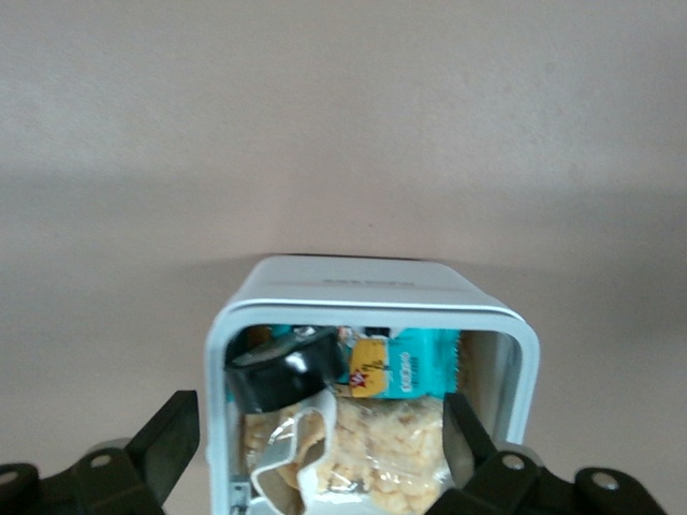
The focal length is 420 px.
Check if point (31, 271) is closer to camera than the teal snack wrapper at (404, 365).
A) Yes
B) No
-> B
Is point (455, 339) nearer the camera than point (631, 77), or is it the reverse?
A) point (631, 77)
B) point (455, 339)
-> B
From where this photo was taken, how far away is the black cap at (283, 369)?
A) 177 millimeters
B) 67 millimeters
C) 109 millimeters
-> A
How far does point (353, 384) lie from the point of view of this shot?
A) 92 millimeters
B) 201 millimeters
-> B
